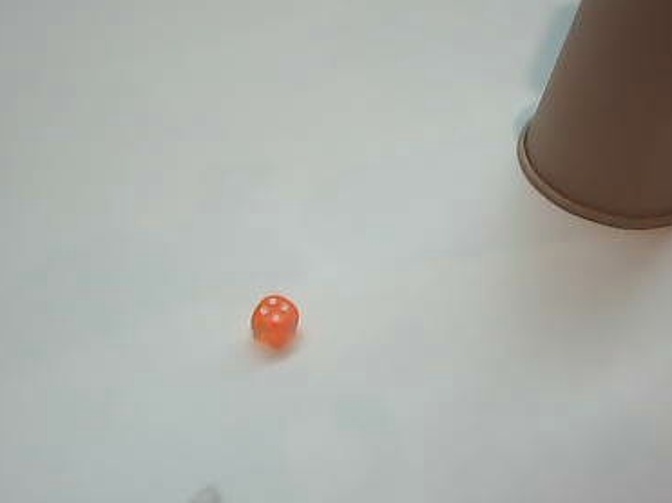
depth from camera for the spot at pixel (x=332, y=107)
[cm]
34.8 centimeters.
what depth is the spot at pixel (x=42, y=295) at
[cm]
27.4 centimeters.
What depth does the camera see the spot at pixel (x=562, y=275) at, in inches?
11.4 inches.
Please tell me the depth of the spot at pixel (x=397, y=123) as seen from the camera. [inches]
13.5 inches.
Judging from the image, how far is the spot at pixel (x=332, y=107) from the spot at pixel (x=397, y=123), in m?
0.029 meters.
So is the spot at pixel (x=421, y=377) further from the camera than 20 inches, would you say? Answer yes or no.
No.
